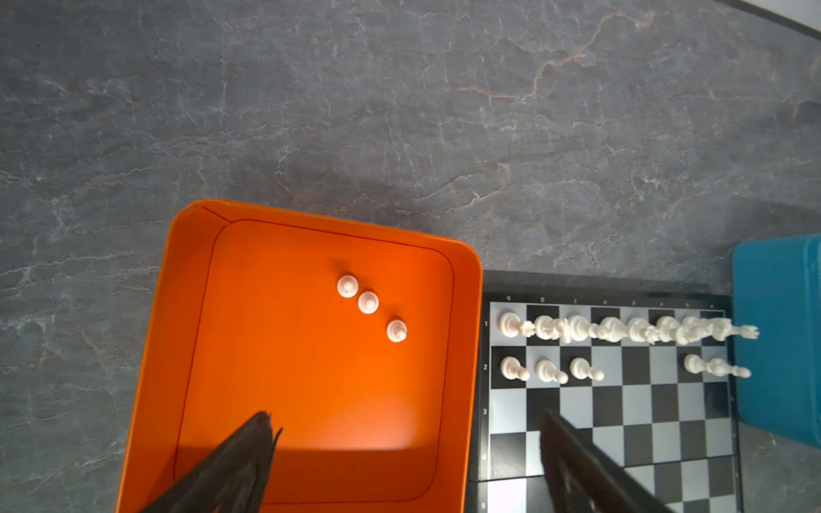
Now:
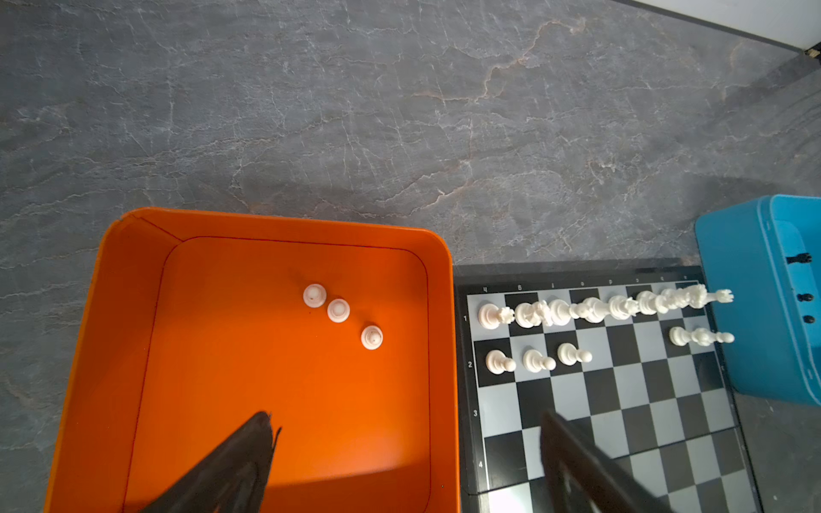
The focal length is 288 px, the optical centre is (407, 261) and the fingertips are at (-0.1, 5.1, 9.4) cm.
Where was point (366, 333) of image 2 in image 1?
[391, 327]
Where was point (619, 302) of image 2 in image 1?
[640, 327]
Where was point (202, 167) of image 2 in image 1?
[251, 151]
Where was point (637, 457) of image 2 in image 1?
[631, 470]
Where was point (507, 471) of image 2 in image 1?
[508, 465]
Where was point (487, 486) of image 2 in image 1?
[487, 476]
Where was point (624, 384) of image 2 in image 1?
[630, 402]
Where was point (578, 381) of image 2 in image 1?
[586, 394]
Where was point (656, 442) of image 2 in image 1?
[652, 459]
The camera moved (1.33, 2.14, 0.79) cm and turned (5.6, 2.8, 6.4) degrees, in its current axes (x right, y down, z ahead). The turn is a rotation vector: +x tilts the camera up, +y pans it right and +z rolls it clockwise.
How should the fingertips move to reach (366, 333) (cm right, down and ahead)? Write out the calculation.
Same point in image 1: (391, 327)
Lens distortion: small
Without the rotation = (391, 327) rotated by (-5.6, -2.8, -6.4) degrees = (386, 360)
Shift in y = 360 - 333 = 27 px
Pixels from centre = 360 - 261 = 99 px
Depth = (focal length · move down - pixels from centre · move ahead) / shift = (288 · 2.14 - 99 · 0.79) / 27 = (616.32 - 78.21) / 27 = 538.11 / 27 = 19.9 cm
Right of the camera ≈ -2.9 cm
Down from the camera ≈ 4.7 cm
From the fingertips = (right, down, depth) - fingertips = (-2.9, 4.7, 19.9) - (-0.1, 5.1, 9.4) = (-2.8, -0.4, 10.5) cm
Between the fingers? no
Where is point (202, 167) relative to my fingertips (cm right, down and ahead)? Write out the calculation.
Same point in image 1: (251, 151)
Lens distortion: small
Without the rotation = (251, 151) rotated by (-5.6, -2.8, -6.4) degrees = (227, 198)
Shift in y = 198 - 167 = 31 px
Pixels from centre = 198 - 261 = -63 px
Depth = (focal length · move down - pixels from centre · move ahead) / shift = (288 · 2.14 - (-63) · 0.79) / 31 = (616.32 - (-49.77)) / 31 = 666.09 / 31 = 21.5 cm
Right of the camera ≈ -15.4 cm
Down from the camera ≈ -6.6 cm
From the fingertips = (right, down, depth) - fingertips = (-15.4, -6.6, 21.5) - (-0.1, 5.1, 9.4) = (-15.3, -11.7, 12.1) cm
Between the fingers? no
